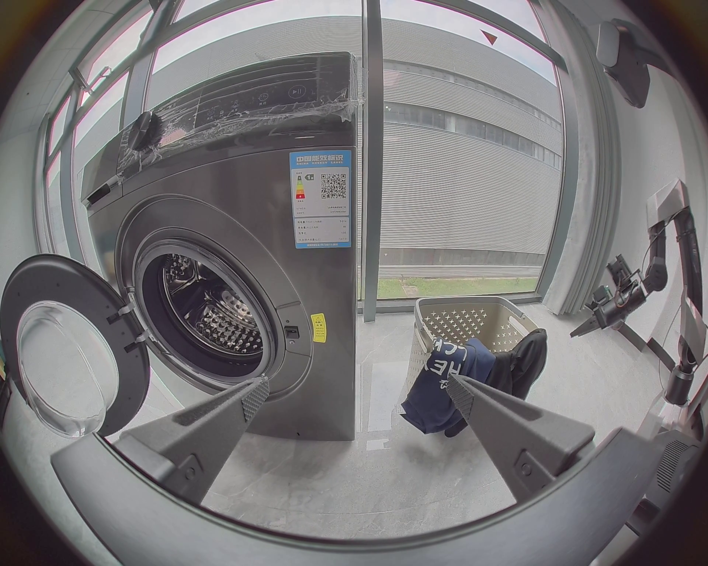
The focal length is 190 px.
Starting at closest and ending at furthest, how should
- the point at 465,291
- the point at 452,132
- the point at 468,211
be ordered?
the point at 452,132
the point at 468,211
the point at 465,291

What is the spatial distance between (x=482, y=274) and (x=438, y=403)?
1.073 metres

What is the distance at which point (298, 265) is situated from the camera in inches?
9.41

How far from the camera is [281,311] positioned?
0.275 meters

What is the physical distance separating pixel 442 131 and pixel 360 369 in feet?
4.004

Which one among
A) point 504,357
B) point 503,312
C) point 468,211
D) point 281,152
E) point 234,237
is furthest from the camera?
point 468,211

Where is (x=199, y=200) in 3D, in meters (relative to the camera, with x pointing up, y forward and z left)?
(0.106, 0.194, 0.202)

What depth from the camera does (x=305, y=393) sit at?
0.362m

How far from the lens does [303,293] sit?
0.257 meters

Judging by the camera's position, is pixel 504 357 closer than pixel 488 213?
Yes

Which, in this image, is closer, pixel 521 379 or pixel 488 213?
pixel 521 379

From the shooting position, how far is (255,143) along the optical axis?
0.556 feet

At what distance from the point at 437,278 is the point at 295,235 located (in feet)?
3.613

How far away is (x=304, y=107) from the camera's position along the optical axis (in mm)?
152

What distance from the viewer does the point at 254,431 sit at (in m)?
0.479

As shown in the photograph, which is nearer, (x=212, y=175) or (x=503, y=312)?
(x=212, y=175)

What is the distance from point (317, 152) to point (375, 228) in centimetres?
69.4

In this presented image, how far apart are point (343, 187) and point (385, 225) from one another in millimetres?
833

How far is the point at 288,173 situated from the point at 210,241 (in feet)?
0.480

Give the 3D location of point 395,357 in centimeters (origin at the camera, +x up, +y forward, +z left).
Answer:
(-34.8, 83.8, -18.5)

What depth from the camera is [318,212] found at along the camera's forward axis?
0.688ft

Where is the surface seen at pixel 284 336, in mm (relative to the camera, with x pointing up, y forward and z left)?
(-89, 298, 116)

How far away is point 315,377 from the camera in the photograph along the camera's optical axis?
337 mm
